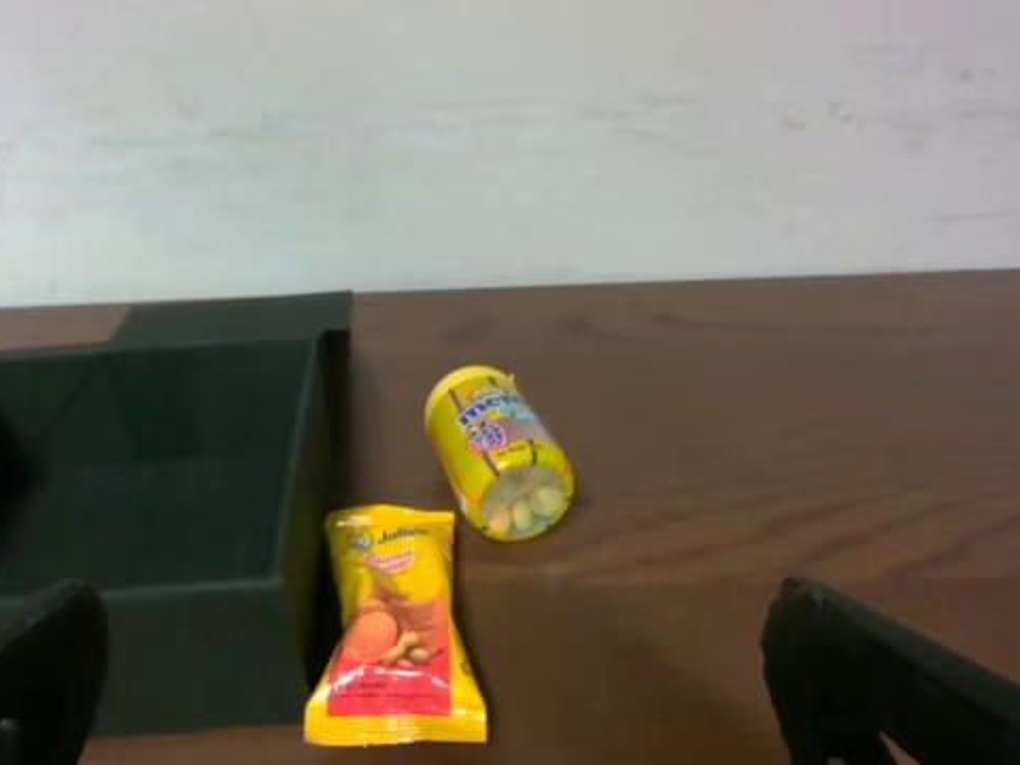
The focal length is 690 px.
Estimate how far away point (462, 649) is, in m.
0.27
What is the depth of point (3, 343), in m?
0.57
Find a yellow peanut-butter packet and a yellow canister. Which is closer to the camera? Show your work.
Yellow peanut-butter packet: pixel (396, 698), depth ≈ 24.9 cm
Yellow canister: pixel (504, 460), depth ≈ 31.3 cm
Depths: 24.9 < 31.3
Closer: yellow peanut-butter packet
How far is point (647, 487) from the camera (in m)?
0.37
